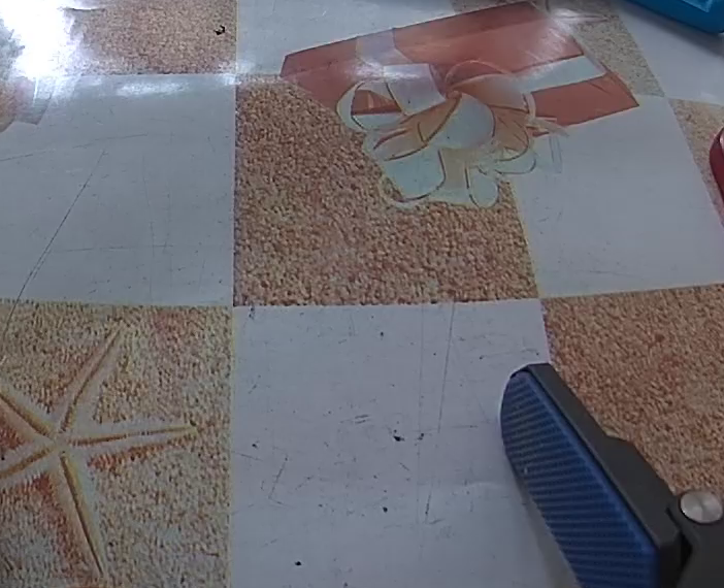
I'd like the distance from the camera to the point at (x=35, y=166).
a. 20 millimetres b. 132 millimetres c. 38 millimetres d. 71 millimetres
b
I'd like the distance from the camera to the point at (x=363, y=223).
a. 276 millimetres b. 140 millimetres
b
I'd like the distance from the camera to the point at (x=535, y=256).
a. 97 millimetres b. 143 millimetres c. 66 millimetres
b
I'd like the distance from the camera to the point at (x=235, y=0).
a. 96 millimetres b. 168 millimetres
b
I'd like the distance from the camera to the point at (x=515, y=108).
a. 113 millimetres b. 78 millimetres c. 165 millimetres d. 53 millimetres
c
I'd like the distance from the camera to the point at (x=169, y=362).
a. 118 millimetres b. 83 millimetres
a
